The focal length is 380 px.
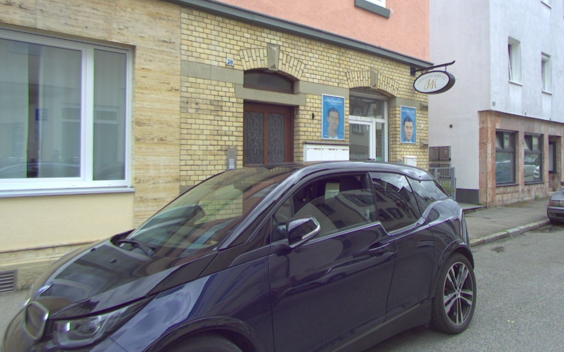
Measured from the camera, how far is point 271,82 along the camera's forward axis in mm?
8059

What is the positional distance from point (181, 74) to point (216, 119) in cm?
84

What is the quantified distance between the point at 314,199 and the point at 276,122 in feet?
10.4

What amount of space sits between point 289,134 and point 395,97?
10.1ft

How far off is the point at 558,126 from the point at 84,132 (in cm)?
1615

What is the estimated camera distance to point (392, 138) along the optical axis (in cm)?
891

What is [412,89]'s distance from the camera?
9045mm

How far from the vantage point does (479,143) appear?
37.1ft

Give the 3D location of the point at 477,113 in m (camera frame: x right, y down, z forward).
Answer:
(6.06, -1.87, 11.32)

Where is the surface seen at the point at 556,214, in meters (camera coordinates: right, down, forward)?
(6.62, 0.91, 8.80)

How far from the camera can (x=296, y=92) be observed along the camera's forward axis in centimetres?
725

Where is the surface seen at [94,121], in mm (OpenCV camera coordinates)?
(-2582, -734, 5430)

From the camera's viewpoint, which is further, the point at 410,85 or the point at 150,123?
the point at 410,85

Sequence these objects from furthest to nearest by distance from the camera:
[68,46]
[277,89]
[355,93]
[355,93], [277,89], [68,46]

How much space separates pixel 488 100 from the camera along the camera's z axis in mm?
11019

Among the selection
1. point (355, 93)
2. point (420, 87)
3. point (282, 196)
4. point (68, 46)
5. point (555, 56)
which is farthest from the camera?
point (555, 56)

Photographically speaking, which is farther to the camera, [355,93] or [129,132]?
[355,93]

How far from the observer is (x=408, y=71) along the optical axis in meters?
8.93

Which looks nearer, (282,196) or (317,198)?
(282,196)

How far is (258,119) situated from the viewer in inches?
272

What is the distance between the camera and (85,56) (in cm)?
538

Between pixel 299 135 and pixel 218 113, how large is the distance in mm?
1691

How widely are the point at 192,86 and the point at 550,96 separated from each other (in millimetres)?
13679
